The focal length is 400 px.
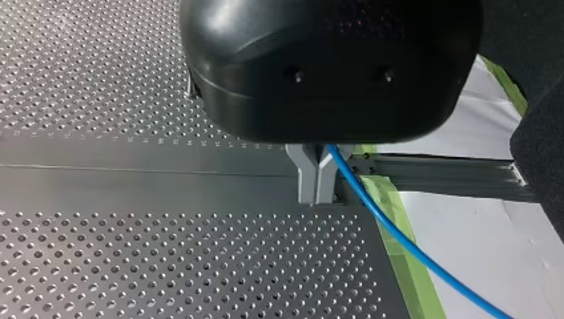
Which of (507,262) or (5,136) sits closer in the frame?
(5,136)

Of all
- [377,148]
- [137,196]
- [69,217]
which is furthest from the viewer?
[377,148]

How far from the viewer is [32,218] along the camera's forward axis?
1.524 feet

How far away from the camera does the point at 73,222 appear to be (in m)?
0.47

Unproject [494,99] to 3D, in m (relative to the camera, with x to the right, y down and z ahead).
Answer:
(0.438, -0.154, 0.856)

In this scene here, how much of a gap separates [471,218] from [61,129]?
61.0 cm

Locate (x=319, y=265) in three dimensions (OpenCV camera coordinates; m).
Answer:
(0.043, 0.119, 0.518)

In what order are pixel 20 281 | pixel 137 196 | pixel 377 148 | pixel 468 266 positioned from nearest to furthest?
pixel 20 281 < pixel 137 196 < pixel 468 266 < pixel 377 148

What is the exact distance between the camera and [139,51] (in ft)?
2.24

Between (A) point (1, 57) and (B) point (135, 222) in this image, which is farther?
(A) point (1, 57)

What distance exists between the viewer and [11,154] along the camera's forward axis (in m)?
0.51

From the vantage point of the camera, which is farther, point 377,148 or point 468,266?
point 377,148

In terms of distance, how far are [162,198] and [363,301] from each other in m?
0.28

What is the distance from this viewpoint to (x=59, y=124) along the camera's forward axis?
55.4cm

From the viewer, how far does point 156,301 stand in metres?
0.44

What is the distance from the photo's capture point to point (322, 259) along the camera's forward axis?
520 mm

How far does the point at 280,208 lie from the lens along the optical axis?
21.87 inches

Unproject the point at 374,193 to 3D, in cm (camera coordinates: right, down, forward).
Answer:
(13.2, 3.2, 60.5)

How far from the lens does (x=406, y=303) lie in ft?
1.68

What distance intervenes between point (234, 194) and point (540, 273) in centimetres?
46.0

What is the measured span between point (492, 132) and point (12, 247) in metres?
0.79

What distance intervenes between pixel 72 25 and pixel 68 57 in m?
0.08

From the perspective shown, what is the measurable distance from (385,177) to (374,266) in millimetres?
156
